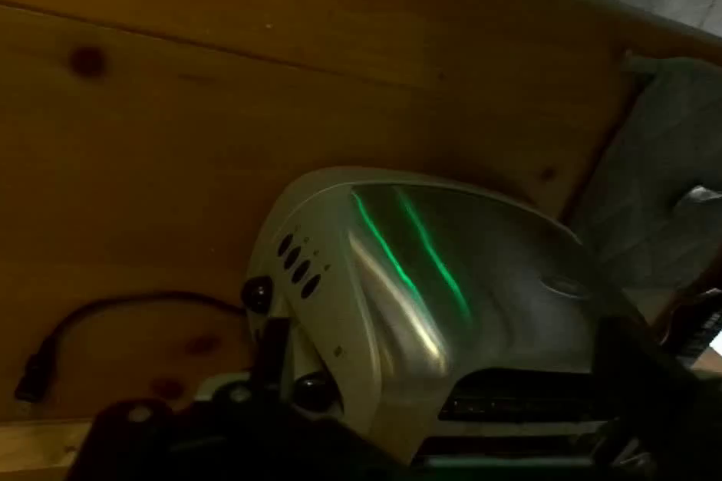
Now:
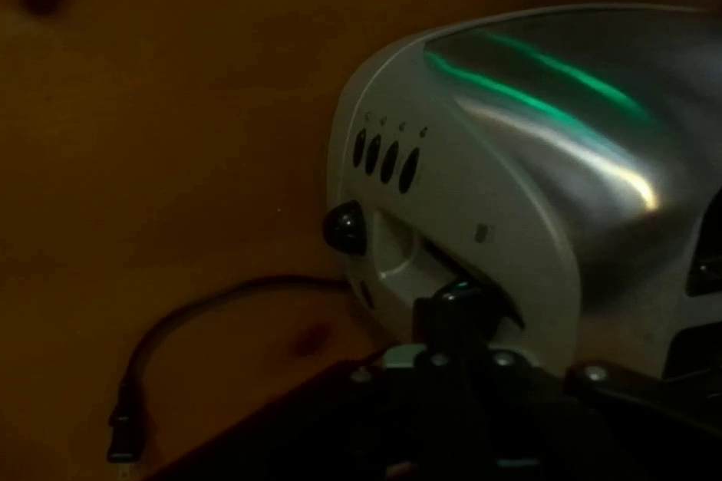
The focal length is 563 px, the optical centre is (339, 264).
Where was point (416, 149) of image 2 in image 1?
[318, 275]
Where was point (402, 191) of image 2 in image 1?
[302, 296]
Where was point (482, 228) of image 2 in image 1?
[339, 349]
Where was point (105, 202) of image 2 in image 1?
[81, 210]
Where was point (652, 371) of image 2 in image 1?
[405, 460]
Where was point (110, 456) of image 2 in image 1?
[17, 393]
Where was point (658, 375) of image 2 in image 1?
[408, 463]
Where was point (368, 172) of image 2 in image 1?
[285, 267]
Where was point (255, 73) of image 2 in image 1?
[228, 155]
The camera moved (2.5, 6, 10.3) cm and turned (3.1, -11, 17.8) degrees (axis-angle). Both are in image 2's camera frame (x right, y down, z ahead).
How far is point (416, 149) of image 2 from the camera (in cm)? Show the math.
Match in image 1: (318, 275)
Lens distortion: small
Corrected for the turn = (318, 275) rotated by (-3.1, 11, -17.8) degrees = (434, 295)
Parallax in y = 295 - 149 = 146 px
Pixels from centre = 295 - 264 = 31 px
Depth = (focal length × move down - pixels from centre × move ahead) / parallax = (563 × 6 - 31 × 10.3) / 146 = (3378 - 319.3) / 146 = 3058.7 / 146 = 20.9 cm
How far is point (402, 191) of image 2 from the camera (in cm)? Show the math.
Match in image 1: (302, 296)
Lens distortion: small
Corrected for the turn = (302, 296) rotated by (-3.1, 11, -17.8) degrees = (425, 320)
Parallax in y = 320 - 191 = 129 px
Pixels from centre = 320 - 264 = 56 px
Depth = (focal length × move down - pixels from centre × move ahead) / parallax = (563 × 6 - 56 × 10.3) / 129 = (3378 - 576.8) / 129 = 2801.2 / 129 = 21.7 cm
